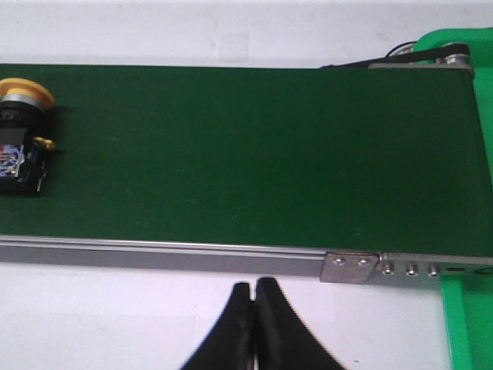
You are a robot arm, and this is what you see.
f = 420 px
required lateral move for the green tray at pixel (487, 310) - Right
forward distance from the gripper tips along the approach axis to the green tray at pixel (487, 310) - 6.6 in
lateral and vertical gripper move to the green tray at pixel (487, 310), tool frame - 6.6 in right, 4.6 in down
